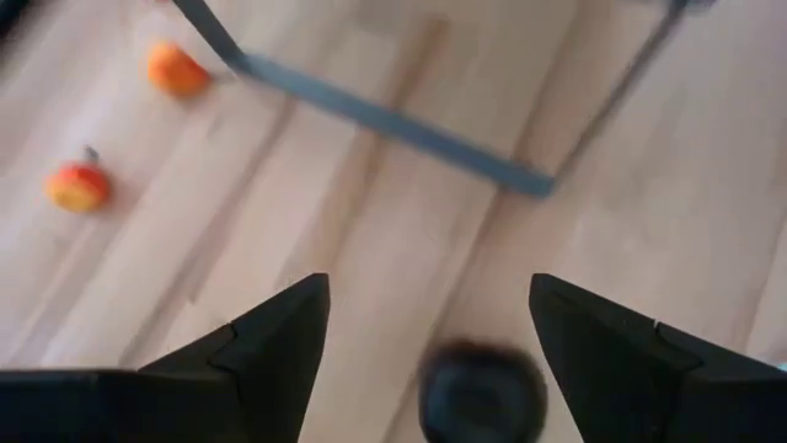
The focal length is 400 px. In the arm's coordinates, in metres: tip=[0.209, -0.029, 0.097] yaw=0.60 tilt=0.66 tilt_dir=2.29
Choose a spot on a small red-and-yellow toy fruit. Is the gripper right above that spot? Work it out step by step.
Small red-and-yellow toy fruit: at (78, 185)
Going straight down, the gripper lands at: (435, 320)
Offset right in the image ≈ -0.215 m
Offset up in the image ≈ 0.081 m
Image right, in the arm's axes = (cos(yaw), sin(yaw)) = (cos(0.60), sin(0.60)) = (0.825, 0.565)
Image up, in the arm's axes = (-sin(yaw), cos(yaw)) = (-0.565, 0.825)
Move = offset right × image right + offset up × image up = -0.215 × (0.825, 0.565) + 0.081 × (-0.565, 0.825) = (-0.223, -0.055) m
Target = tip + move = (0.209, -0.029) + (-0.223, -0.055) = (-0.014, -0.084) m
Length of the move = √((-0.223)² + (-0.055)²) = 0.230 m
Lined up (within 0.02 m)? 0.230 ≥ 0.02, so no
